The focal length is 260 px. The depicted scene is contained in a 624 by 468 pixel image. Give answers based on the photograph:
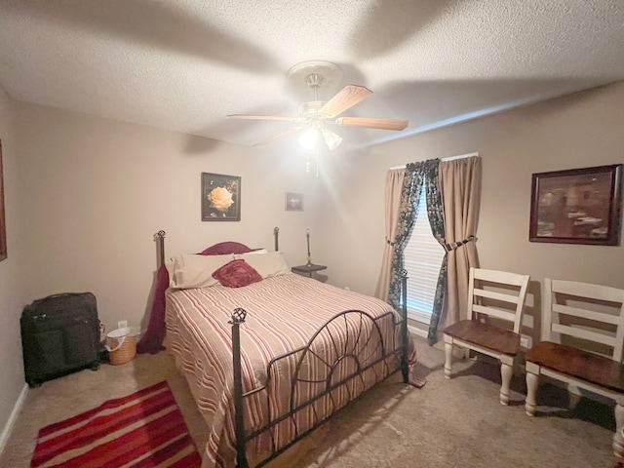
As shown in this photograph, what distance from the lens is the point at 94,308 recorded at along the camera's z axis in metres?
2.46

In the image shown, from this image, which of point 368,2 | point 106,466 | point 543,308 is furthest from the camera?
point 543,308

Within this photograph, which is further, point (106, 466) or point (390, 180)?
point (390, 180)

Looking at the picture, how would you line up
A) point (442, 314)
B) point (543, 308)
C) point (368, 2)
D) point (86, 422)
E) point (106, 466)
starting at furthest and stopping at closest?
point (442, 314) → point (543, 308) → point (86, 422) → point (106, 466) → point (368, 2)

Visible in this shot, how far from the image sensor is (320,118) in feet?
6.04

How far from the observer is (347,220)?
4.07 m

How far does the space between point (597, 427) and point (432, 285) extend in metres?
1.61

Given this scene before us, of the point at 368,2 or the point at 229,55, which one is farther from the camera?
the point at 229,55

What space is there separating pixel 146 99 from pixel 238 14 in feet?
4.69

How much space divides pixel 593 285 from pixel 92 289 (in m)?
4.50

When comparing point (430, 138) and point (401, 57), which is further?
point (430, 138)

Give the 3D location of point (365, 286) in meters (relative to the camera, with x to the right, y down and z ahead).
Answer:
(0.80, 0.79, 3.88)

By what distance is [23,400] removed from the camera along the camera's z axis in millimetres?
2010

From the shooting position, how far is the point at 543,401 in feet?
6.75

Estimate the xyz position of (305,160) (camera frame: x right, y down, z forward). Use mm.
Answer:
(-102, -1189, 4156)

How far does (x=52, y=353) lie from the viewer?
2229 mm

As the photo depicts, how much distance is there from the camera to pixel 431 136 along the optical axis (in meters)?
3.05

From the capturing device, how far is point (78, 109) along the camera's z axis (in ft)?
8.16

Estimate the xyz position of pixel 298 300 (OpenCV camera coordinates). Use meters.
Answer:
(-0.12, 0.63, 2.41)

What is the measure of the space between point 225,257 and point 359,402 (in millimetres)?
2085

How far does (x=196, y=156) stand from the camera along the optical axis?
128 inches

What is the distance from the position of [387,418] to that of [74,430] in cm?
218

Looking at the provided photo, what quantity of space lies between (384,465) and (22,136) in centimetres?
384
